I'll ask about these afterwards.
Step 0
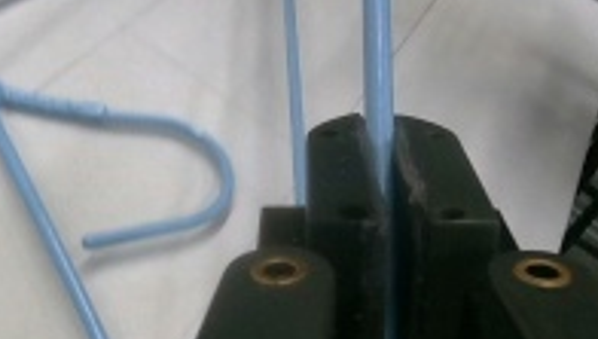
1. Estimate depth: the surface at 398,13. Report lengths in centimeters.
34.0 centimeters or so.
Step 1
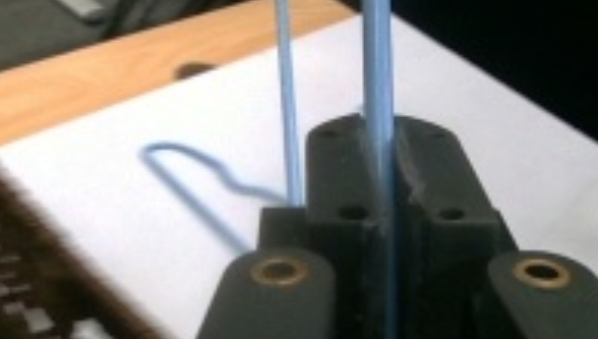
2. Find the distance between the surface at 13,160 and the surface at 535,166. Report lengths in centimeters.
Around 42.2 centimeters, point to point.
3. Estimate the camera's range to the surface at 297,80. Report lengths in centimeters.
Somewhere near 59.9 centimeters.
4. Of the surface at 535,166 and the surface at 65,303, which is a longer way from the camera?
The surface at 535,166 is the farther one.
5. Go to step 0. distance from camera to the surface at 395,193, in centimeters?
The camera is 10.6 centimeters from the surface at 395,193.
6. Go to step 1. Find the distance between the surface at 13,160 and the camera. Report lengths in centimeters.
Maybe 44.2 centimeters.
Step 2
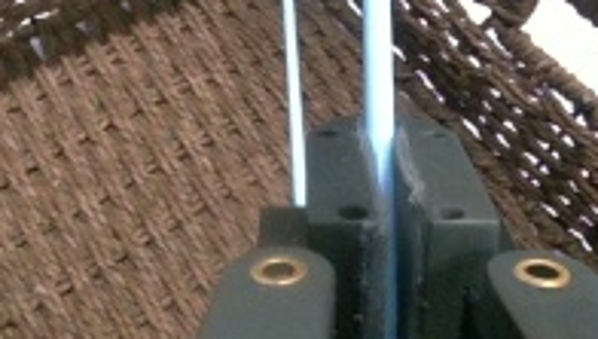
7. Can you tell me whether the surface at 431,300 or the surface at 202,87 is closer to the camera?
It's the surface at 431,300.
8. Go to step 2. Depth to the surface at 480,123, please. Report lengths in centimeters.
It's about 27.7 centimeters away.
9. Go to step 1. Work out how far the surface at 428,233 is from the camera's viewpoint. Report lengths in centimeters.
The camera is 8.6 centimeters from the surface at 428,233.
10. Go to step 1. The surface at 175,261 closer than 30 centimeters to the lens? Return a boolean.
False
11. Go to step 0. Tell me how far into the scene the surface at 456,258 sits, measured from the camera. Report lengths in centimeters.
About 8.6 centimeters from the camera.
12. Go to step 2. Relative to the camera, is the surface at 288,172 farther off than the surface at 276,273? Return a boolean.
True
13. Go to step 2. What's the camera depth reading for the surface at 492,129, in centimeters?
27.1 centimeters from the camera.
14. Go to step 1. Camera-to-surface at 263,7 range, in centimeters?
That's 74.2 centimeters.
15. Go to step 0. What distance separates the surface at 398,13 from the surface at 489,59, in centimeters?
Around 5.3 centimeters.
